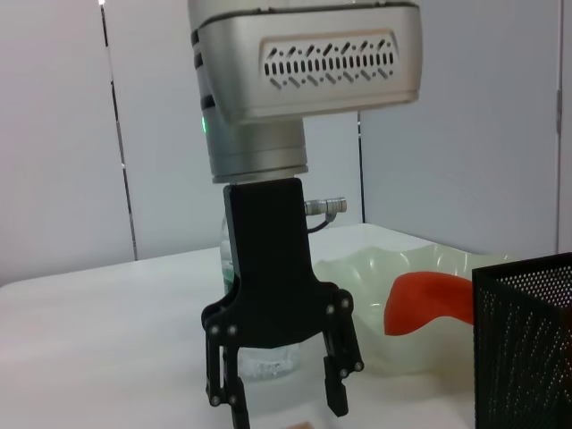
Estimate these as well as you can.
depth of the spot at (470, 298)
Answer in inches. Around 17.3 in
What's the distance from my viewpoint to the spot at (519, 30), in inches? Around 24.8 in
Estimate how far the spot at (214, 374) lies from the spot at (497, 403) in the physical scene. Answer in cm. Around 16.3 cm
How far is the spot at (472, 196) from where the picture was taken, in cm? Around 74.1 cm
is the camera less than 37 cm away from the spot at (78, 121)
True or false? False
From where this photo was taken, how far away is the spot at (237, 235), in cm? Around 28.3 cm
